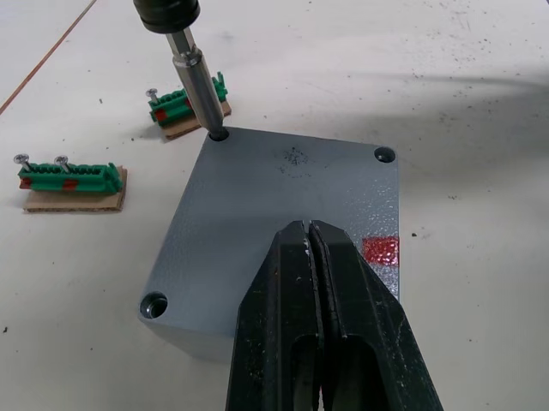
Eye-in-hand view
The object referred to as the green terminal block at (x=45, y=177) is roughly 50 millimeters long.
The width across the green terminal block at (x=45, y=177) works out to 13 millimeters.
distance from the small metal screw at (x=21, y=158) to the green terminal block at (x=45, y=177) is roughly 13 millimeters
